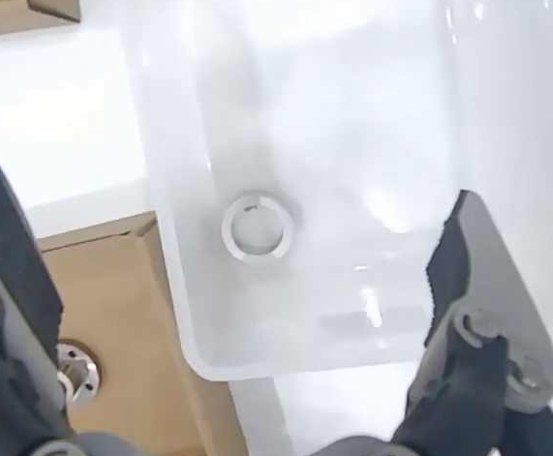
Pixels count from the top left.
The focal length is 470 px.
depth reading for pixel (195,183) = 0.319m.
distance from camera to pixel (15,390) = 0.074m.
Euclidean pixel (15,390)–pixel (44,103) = 0.282m.
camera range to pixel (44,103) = 0.302m.
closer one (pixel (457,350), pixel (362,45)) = Pixel (457,350).
